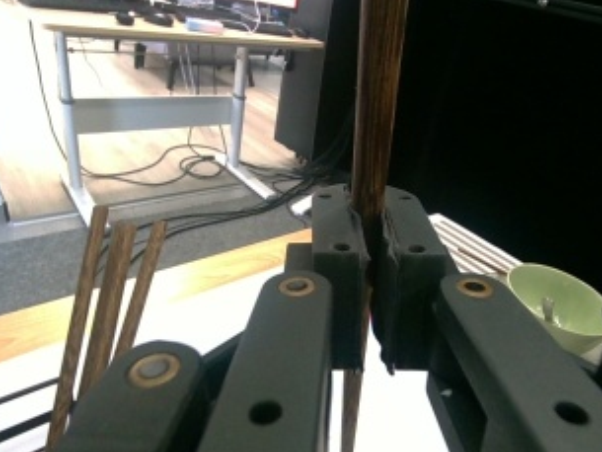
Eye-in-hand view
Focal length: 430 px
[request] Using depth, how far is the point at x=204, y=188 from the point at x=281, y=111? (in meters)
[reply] Around 0.63 meters
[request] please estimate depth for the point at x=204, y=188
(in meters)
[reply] Around 2.06 meters
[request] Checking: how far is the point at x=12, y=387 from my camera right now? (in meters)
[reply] Around 0.36 meters
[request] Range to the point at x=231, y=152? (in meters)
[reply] Around 2.23 meters
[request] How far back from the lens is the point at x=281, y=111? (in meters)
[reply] Around 2.34 meters
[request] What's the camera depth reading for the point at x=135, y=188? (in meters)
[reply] Around 1.98 meters
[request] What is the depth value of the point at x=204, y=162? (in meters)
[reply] Around 2.32 meters
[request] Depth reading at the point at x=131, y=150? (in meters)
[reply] Around 2.30 meters
